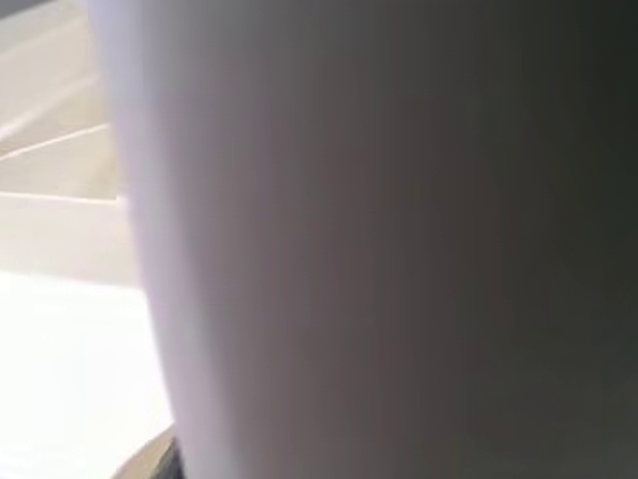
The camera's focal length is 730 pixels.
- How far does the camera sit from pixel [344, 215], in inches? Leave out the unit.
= 2
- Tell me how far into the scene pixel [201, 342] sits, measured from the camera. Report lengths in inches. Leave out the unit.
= 2
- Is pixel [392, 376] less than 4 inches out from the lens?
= Yes
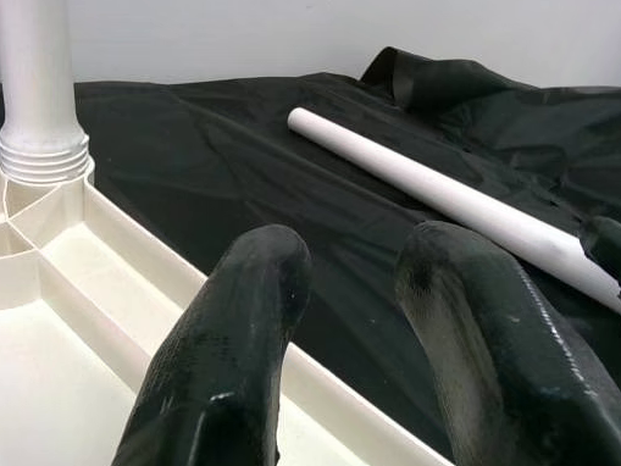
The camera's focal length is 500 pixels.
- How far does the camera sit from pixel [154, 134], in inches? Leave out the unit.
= 15
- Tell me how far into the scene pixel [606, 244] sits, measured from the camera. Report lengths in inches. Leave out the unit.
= 12
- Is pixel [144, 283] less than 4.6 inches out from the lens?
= No
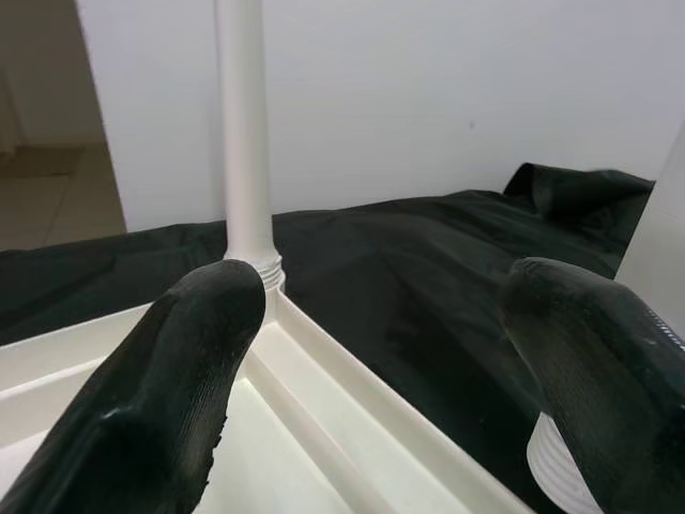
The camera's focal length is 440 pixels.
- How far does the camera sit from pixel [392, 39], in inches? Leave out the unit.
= 20
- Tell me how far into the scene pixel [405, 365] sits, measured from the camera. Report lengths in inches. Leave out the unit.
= 12
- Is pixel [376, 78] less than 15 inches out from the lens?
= No
